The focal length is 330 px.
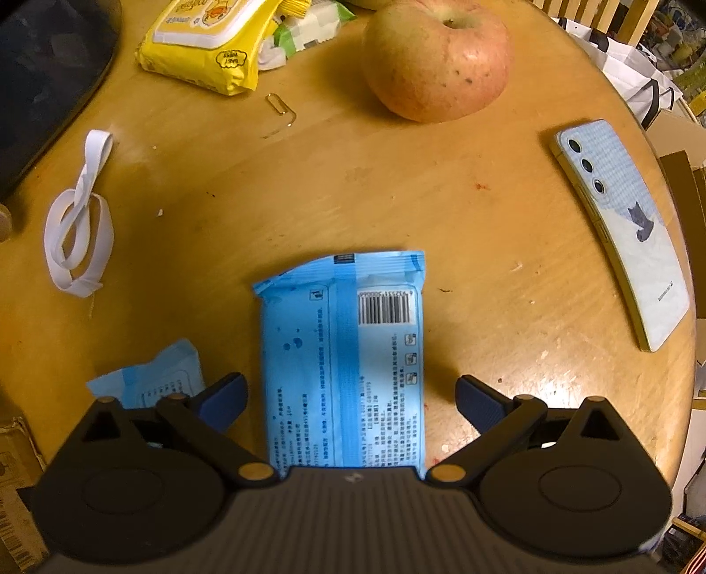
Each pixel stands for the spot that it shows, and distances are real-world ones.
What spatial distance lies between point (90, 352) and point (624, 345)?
33.7 cm

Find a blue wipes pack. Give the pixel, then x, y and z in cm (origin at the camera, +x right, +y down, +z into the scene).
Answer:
[344, 361], at (-0.3, 2.7, 13.8)

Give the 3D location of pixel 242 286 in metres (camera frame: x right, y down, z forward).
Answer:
(-0.055, -0.006, 0.157)

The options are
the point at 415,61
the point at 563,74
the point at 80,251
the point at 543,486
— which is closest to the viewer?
the point at 543,486

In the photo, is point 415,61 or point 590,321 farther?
point 590,321

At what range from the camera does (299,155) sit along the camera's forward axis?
165 millimetres

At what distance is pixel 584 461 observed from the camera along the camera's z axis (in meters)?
0.050

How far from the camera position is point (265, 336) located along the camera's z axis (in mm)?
141

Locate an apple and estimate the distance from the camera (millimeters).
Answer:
[436,53], 104 millimeters

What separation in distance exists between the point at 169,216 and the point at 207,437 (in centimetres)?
14.2

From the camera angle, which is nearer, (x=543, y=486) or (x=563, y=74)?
(x=543, y=486)

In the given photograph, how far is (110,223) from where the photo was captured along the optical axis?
157mm

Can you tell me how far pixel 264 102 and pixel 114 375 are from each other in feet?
0.588

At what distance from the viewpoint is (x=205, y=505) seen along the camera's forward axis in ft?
0.142

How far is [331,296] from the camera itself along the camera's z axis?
0.141 m

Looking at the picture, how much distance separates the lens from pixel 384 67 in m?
0.122

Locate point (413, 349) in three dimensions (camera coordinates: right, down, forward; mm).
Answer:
(27, 22, 139)

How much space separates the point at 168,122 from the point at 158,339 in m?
0.140

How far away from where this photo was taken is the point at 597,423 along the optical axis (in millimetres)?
68
